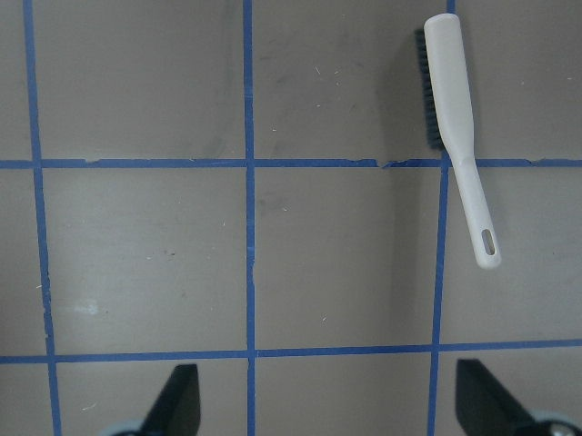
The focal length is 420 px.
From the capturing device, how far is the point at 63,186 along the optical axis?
48.9 cm

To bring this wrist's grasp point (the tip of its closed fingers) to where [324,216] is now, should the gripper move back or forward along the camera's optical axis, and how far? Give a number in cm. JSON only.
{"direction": "forward", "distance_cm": 35.3}

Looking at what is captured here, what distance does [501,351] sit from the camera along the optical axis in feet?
1.811

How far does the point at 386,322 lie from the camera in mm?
537

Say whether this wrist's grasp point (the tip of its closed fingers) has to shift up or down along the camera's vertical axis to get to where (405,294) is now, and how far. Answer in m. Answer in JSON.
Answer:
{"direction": "down", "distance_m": 0.038}

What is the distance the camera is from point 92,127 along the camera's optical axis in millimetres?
482

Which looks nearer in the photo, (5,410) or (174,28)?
(174,28)

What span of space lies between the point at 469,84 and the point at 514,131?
80mm

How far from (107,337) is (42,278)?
4.12 inches

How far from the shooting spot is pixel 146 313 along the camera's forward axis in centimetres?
51.6

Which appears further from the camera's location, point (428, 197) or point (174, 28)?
point (428, 197)

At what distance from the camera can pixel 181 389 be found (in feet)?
0.413

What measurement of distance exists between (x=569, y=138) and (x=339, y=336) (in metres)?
0.377

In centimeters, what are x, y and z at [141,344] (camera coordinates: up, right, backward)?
(-15.5, -18.6, -52.1)

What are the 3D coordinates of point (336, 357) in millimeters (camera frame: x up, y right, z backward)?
(-176, 57, -539)

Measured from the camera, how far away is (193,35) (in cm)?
47.6

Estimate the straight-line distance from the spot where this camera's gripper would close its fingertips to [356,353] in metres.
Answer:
0.402

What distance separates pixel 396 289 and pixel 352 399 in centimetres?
15.6

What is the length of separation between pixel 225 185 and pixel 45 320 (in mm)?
273

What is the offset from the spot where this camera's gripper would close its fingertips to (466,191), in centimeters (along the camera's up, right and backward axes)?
(8.8, 17.4, -29.1)

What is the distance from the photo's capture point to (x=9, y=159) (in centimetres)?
48.1

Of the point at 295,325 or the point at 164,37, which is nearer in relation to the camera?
the point at 164,37

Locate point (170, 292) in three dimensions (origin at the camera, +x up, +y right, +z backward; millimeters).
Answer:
(-90, -148, -514)

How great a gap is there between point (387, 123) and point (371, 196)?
88 mm

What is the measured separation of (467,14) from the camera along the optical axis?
0.491 metres
